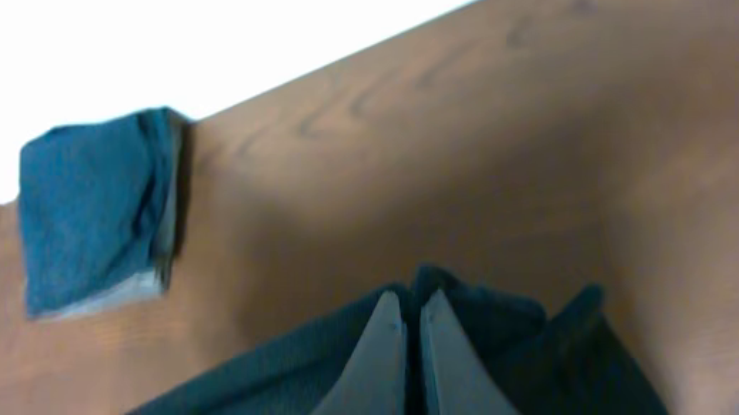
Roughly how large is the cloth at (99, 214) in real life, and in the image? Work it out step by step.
Physical span ≈ 29.4 cm
Opposite edges: (99, 124), (99, 310)
Span in the image = 310 - 124 = 186 px
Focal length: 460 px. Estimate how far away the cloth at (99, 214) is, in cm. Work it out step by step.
Depth = focal length × physical span / span in the image = 460 × 29.4 / 186 = 72.7 cm
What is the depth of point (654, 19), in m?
0.549
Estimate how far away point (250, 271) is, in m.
0.648
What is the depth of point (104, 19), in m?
0.565
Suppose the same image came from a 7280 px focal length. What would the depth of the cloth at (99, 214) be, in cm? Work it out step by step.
Depth = focal length × physical span / span in the image = 7280 × 29.4 / 186 = 1150.7 cm
